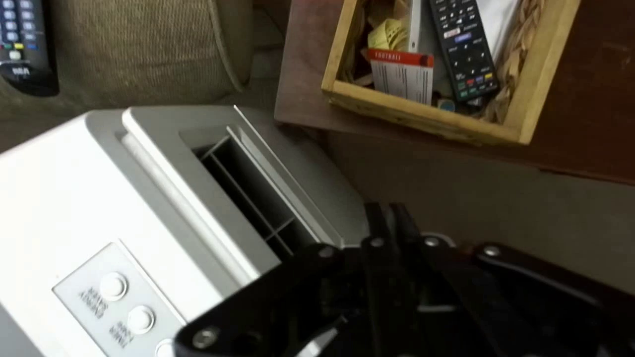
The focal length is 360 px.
In this image, the depth of the spot at pixel (67,99) is roughly 39 centimeters.
In this image, the depth of the spot at pixel (252,299) is roughly 10 centimeters.
In this image, the depth of the spot at pixel (367,154) is roughly 103 centimeters.
In this image, the depth of the spot at pixel (119,47) is roughly 35 centimeters.
